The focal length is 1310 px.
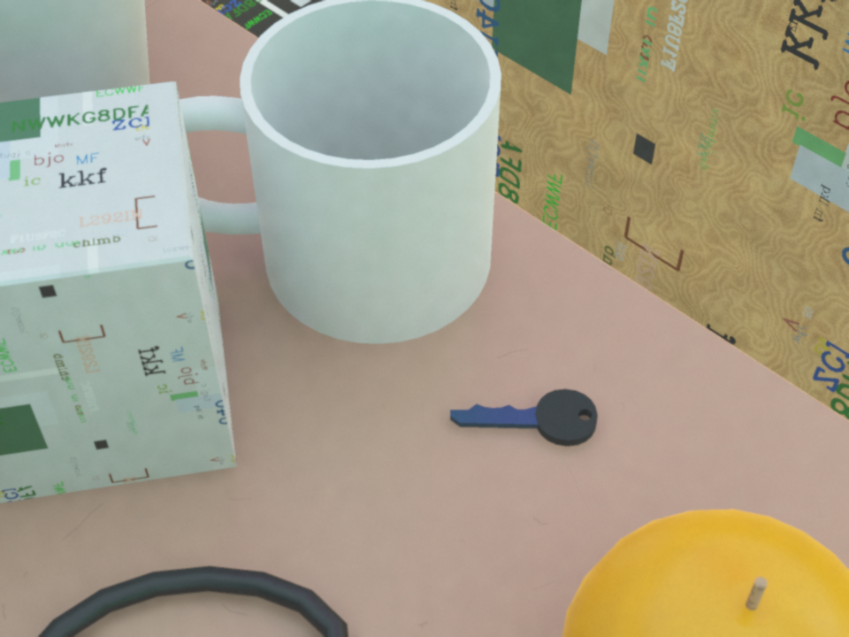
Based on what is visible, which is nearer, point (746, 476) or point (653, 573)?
point (653, 573)

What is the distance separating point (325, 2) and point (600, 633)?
0.206 metres

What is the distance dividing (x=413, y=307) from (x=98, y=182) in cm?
11.1

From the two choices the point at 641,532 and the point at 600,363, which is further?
the point at 600,363

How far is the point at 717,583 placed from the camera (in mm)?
280

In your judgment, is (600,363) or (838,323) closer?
(600,363)

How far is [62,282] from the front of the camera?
0.306 meters

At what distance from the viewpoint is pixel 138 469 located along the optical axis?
1.216ft

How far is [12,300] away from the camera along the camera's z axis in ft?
1.010

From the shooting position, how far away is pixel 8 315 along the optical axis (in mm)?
312

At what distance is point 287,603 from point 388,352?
0.298ft

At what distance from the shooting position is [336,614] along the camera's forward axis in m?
0.344

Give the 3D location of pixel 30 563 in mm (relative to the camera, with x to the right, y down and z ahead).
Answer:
(-108, 67, 360)

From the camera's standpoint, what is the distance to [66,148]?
0.331 m

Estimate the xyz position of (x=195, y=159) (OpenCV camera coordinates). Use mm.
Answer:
(-80, -55, 459)

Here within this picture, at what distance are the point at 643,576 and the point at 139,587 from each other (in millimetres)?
139

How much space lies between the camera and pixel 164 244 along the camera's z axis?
0.310m
